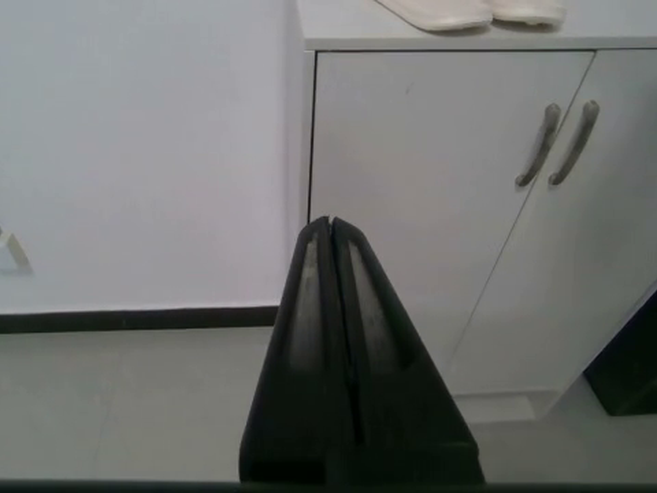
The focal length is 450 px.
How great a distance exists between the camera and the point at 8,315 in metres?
0.78

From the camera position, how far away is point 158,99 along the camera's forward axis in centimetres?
56.7

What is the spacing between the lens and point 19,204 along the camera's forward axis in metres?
0.64

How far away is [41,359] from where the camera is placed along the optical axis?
793 mm

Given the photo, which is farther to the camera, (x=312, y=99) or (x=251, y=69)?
(x=251, y=69)

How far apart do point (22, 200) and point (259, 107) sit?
1.274 ft

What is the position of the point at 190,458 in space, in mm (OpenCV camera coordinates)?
(-229, 352, 714)

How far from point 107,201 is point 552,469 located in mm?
858

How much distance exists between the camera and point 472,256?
1.609 ft

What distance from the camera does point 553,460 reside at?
79.0 centimetres

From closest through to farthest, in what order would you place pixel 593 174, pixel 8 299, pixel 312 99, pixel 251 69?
pixel 312 99
pixel 593 174
pixel 251 69
pixel 8 299

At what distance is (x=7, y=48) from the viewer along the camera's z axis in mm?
500

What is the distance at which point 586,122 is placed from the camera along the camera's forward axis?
1.267ft

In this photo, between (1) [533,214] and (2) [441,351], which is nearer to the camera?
(1) [533,214]

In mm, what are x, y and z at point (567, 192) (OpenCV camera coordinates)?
(229, -52, 447)

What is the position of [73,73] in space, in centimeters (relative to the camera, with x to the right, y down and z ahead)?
(-31.8, -21.6, 52.9)

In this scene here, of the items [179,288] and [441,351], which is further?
[179,288]

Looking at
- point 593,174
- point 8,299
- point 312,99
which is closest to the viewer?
point 312,99

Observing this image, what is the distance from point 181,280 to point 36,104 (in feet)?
1.19

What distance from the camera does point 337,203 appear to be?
0.41 m

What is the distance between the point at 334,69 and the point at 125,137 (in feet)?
1.29

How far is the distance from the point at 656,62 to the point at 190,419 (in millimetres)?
773

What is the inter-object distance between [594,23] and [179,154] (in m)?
0.49
